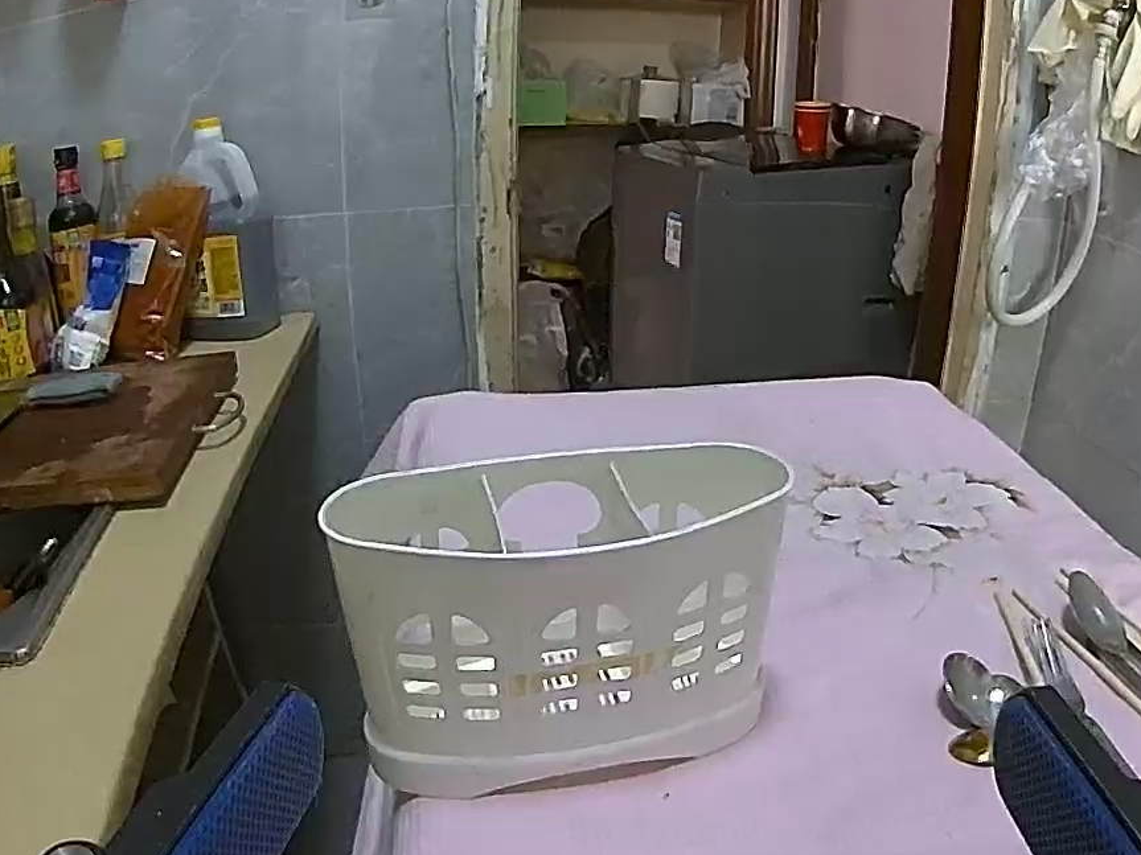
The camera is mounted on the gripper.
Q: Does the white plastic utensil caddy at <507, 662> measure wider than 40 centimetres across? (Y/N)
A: N
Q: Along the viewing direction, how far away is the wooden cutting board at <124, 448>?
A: 51.4 centimetres
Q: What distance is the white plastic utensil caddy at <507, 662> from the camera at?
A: 29.7 centimetres
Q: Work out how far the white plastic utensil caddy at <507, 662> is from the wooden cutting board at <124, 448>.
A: 41.3 centimetres
